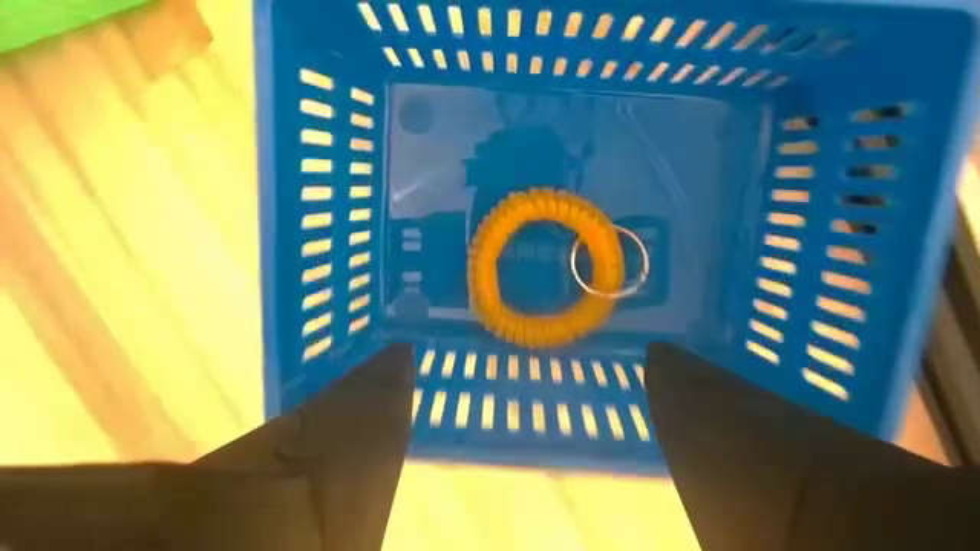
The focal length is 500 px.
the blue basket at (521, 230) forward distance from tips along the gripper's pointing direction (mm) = 63
